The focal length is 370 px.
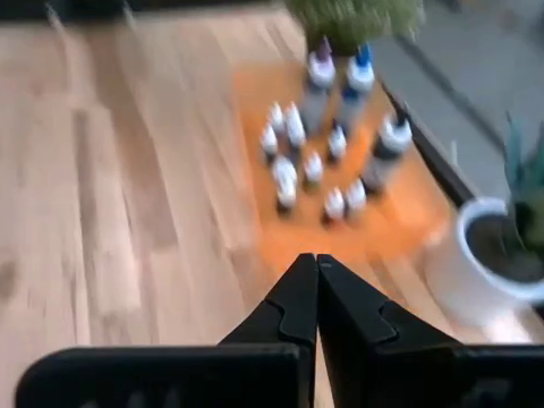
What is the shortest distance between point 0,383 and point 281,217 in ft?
0.92

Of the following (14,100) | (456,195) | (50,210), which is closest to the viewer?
(50,210)

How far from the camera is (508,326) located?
354mm

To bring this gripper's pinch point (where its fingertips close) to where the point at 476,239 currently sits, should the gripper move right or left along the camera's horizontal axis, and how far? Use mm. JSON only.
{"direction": "right", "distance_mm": 181}

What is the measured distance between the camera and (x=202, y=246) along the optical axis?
37.4 centimetres

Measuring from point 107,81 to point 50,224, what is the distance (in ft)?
0.78

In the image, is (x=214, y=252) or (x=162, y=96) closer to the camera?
(x=214, y=252)

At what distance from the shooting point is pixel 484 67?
86.58 inches

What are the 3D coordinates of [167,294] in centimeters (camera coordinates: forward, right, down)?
(34.1, -9.7, 8.3)

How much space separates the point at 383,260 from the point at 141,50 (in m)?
0.47

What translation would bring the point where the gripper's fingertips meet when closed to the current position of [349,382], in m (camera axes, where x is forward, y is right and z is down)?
(-0.039, 0.002, 0.015)

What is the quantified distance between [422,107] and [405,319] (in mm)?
2055

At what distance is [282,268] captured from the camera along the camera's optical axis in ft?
1.21

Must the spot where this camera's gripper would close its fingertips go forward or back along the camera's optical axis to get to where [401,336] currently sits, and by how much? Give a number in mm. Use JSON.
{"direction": "back", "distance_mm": 50}

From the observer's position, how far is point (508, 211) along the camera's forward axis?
11.71 inches

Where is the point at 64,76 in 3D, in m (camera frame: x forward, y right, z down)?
(0.510, -0.287, -0.176)

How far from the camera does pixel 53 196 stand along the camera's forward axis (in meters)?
0.39

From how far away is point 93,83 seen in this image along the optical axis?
508mm

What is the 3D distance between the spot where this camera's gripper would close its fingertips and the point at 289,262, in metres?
0.26

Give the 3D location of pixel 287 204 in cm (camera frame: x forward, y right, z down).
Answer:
(39.2, 1.6, 0.1)

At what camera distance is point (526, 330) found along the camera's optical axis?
0.35 metres

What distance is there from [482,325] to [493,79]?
2250 mm

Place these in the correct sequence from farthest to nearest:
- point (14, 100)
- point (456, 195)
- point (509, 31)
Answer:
point (509, 31), point (14, 100), point (456, 195)

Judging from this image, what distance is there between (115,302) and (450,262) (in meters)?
0.31

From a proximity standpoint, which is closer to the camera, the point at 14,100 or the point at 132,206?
the point at 132,206

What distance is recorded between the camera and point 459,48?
7.575 ft

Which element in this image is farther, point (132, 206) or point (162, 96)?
point (162, 96)
